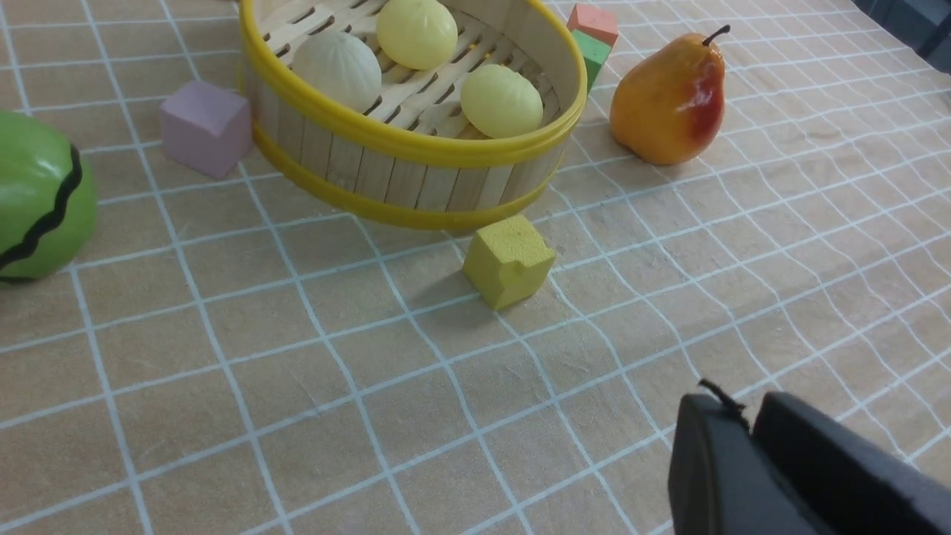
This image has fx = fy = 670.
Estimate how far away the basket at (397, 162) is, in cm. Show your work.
True span ≈ 19.5 cm
Edge pixels: (252, 115), (579, 115)
Apparent span = 579 - 252 = 327 px
Depth = focal length × true span / apparent span = 670 × 19.5 / 327 = 40.0 cm
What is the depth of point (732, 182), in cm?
52.5
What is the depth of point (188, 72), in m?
0.430
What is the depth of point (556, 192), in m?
0.458
